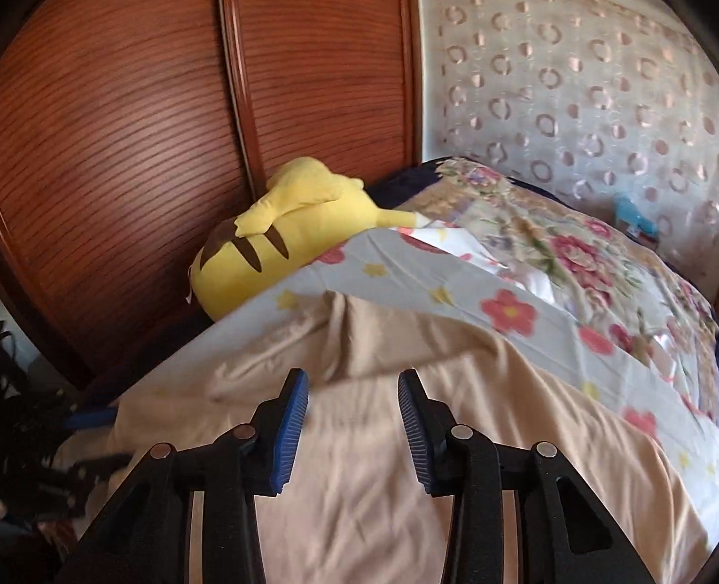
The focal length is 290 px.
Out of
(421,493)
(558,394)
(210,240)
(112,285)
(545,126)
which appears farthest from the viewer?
(545,126)

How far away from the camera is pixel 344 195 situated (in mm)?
497

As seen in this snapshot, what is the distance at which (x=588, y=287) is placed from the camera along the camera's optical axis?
1.989 ft

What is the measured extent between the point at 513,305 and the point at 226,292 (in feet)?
1.29

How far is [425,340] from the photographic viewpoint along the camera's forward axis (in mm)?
200

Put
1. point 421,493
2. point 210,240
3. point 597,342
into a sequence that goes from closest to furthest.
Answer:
1. point 421,493
2. point 597,342
3. point 210,240

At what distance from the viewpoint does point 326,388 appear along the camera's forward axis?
0.18 metres

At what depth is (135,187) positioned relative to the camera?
0.47 metres

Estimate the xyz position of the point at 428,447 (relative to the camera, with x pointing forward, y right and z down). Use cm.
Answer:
(7.1, 1.9, 4.3)

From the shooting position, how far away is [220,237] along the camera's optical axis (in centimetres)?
42.6

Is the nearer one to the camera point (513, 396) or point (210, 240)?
point (513, 396)

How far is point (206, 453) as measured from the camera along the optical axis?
0.06 m

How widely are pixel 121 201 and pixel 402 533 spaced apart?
72.3 cm

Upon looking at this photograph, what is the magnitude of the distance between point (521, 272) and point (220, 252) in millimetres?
601

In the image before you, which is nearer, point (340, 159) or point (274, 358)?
point (274, 358)

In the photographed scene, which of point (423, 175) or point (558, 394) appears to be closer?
point (558, 394)

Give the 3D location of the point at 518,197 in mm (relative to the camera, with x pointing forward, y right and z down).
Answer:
(966, 617, -373)

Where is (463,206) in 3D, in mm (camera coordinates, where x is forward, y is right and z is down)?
(864, 333, -278)

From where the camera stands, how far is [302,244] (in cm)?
48.9

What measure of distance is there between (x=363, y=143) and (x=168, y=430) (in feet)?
3.16

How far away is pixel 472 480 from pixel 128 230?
731mm

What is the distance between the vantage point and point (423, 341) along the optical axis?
0.20 m

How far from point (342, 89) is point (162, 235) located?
0.65m
